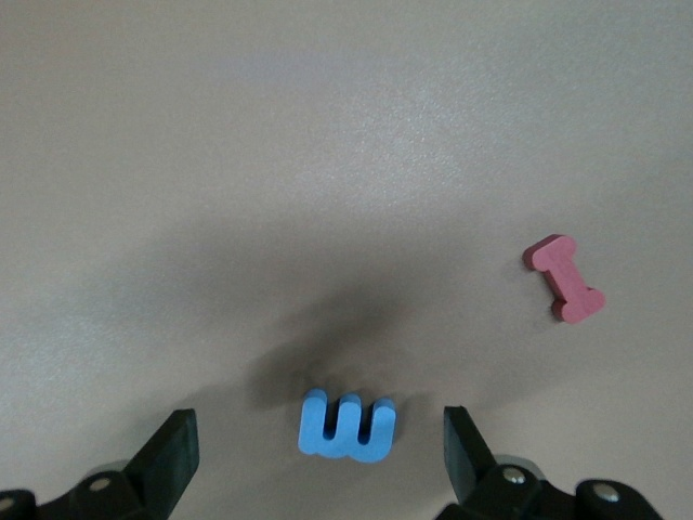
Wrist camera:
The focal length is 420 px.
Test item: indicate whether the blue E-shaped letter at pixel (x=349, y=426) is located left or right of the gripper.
Right, judging by the image.
